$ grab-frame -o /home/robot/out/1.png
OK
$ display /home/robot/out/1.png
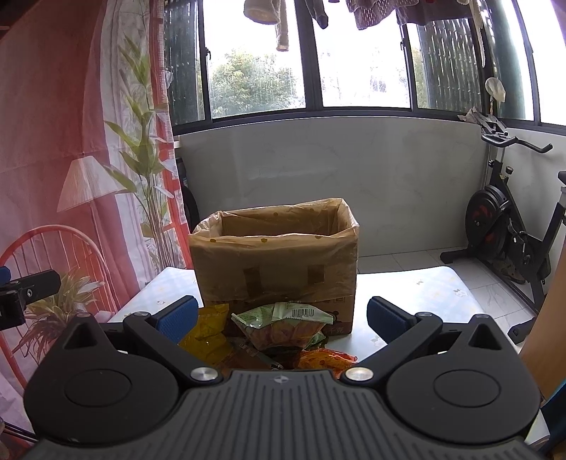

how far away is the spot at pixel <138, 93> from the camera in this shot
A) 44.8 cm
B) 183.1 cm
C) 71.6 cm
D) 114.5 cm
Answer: C
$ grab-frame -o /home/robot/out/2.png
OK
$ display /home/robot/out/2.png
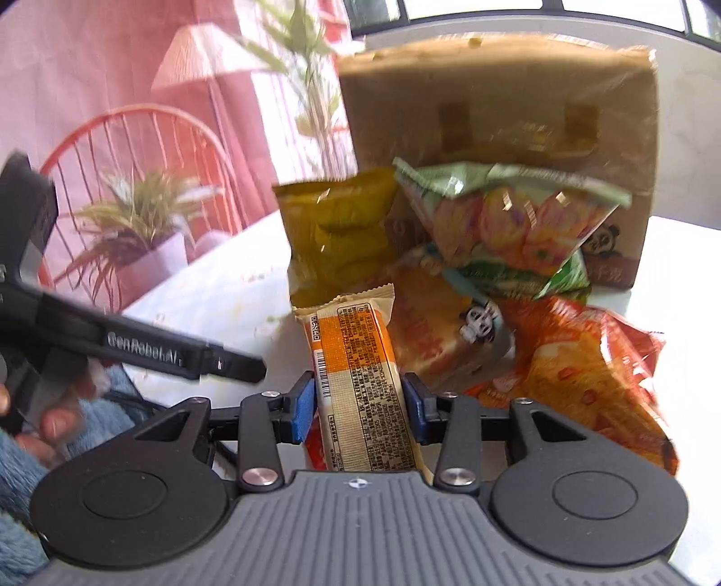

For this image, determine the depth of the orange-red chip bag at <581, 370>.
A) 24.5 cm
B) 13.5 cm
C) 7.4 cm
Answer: B
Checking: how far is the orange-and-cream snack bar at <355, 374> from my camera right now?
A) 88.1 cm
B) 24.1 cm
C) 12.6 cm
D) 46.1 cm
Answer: C
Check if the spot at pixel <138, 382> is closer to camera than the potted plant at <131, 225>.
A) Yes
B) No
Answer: A
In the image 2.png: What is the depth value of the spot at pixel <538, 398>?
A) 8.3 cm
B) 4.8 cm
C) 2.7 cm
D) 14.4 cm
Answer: D
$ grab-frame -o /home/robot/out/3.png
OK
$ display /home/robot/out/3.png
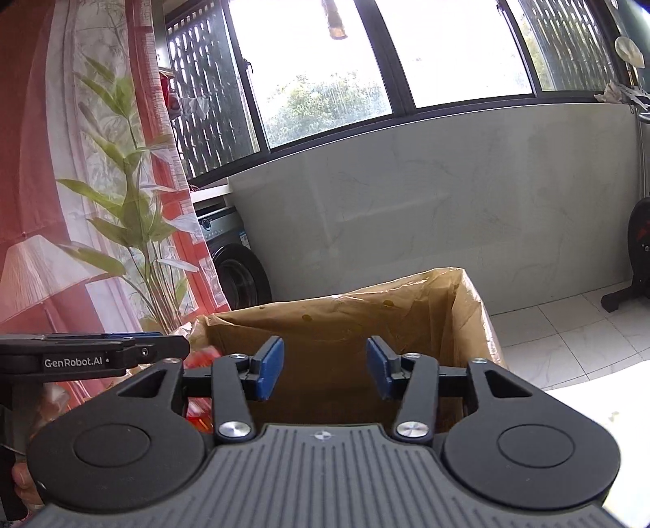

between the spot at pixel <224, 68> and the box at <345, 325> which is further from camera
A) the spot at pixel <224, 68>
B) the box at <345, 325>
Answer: A
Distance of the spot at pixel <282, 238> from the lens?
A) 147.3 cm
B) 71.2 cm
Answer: A
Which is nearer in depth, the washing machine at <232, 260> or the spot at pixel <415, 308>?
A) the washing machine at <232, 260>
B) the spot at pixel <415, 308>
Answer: B
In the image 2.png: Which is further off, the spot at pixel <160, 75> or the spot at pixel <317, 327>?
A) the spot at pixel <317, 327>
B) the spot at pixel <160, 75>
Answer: B
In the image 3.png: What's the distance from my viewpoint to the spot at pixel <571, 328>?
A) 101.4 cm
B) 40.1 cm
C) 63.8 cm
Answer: A
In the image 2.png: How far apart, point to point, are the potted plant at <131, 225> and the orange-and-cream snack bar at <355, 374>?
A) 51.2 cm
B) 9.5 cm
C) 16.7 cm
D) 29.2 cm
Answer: A
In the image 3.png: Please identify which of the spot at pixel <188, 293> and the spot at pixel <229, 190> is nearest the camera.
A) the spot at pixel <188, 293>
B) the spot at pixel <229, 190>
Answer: A
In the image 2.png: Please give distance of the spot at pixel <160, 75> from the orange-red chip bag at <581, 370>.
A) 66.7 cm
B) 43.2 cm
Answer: A
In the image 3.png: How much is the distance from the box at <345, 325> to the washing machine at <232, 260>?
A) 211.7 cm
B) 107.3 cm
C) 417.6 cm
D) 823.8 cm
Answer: B
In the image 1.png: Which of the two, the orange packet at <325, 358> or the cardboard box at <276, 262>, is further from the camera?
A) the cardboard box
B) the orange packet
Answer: A
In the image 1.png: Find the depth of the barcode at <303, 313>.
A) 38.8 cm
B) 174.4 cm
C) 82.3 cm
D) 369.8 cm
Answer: A
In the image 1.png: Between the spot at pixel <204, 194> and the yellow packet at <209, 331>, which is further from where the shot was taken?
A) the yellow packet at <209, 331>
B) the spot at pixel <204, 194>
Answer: B
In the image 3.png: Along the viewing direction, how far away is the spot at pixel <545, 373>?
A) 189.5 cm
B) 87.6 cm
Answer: B
